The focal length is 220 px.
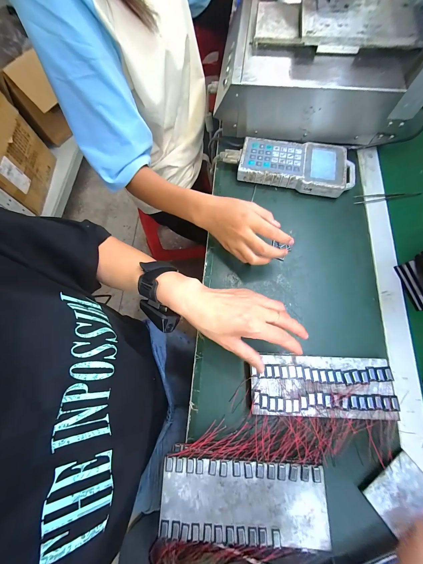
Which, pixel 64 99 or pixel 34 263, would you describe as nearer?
pixel 34 263

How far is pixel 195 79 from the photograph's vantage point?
1.840 ft

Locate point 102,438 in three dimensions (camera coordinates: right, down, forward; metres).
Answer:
(-0.114, 0.164, 0.229)

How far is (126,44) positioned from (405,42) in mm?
468

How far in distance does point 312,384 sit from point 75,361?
310 millimetres

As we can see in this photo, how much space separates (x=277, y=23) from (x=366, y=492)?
75.9 centimetres

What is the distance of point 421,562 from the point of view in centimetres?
15.5

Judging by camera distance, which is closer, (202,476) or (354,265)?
(202,476)

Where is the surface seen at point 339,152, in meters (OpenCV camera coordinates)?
(0.254, -0.258, 0.433)

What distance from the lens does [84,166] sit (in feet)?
4.152

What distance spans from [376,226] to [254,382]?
1.201ft

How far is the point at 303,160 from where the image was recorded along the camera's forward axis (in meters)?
0.429

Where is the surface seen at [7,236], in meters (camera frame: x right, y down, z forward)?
(-0.190, -0.043, 0.204)

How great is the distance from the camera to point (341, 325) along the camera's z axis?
14.07 inches

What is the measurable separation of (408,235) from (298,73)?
0.364 m

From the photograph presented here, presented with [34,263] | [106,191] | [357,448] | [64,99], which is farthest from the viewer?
[106,191]

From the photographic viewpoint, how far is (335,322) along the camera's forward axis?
1.182 feet

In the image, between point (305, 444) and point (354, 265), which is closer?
point (305, 444)

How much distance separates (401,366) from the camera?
0.338 metres

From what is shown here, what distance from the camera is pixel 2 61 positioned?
0.898 m

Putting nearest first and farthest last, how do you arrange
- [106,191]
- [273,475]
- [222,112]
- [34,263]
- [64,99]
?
[34,263] < [273,475] < [64,99] < [222,112] < [106,191]

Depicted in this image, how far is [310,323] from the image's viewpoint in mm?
359

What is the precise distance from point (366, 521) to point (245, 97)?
66.3 centimetres
